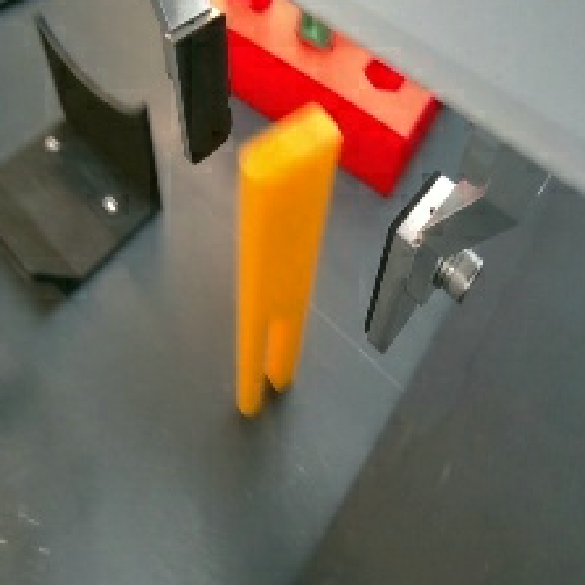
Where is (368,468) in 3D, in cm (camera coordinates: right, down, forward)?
(4.4, 7.7, 24.1)

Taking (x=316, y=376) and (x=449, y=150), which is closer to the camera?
(x=316, y=376)

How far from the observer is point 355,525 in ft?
0.714

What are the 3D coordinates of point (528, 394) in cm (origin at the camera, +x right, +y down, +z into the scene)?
(12.0, 3.9, 21.3)

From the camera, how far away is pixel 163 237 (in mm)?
311

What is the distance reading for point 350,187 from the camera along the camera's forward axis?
1.169 feet

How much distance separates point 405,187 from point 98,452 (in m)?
0.286

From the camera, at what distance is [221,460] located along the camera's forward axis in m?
0.243

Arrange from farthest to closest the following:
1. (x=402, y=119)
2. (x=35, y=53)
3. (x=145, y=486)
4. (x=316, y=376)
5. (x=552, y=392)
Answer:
(x=35, y=53)
(x=402, y=119)
(x=316, y=376)
(x=145, y=486)
(x=552, y=392)

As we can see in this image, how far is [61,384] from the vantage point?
0.822 feet

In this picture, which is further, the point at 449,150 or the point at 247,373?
the point at 449,150

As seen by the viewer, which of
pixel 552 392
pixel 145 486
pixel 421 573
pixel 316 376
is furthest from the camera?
pixel 316 376

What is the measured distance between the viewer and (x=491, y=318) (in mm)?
269

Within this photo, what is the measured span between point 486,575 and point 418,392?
0.338ft

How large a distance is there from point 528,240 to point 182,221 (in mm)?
259

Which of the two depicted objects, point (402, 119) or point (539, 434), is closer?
point (539, 434)

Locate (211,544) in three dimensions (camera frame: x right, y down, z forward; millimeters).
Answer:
(-45, 105, 222)

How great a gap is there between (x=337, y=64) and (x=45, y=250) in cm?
25.2

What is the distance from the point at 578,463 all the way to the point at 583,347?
0.189ft

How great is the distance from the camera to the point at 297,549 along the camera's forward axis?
0.227 meters

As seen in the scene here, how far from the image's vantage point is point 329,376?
276mm

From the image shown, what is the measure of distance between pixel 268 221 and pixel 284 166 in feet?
0.057

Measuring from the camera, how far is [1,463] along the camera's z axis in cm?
22.6
